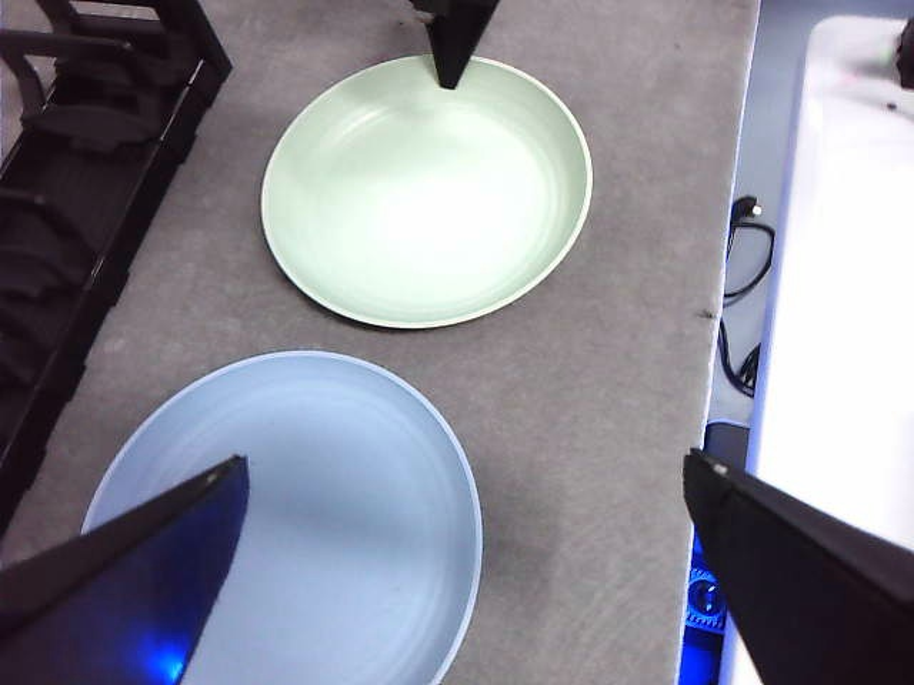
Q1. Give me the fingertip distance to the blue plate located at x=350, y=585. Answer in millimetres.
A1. Roughly 218 millimetres.

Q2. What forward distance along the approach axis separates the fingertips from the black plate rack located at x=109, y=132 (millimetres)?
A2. Roughly 345 millimetres.

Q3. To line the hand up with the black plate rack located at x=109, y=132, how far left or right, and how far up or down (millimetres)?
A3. Left 241 millimetres, then up 52 millimetres.

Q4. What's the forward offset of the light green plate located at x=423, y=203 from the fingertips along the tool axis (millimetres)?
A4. Roughly 305 millimetres.

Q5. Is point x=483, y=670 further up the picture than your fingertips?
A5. No.

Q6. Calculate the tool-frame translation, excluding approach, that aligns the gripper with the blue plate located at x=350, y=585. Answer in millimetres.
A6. Left 58 millimetres, then down 153 millimetres.

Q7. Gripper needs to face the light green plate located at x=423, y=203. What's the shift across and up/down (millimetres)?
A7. Left 28 millimetres, then up 11 millimetres.

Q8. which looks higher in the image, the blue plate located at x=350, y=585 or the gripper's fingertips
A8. The gripper's fingertips.

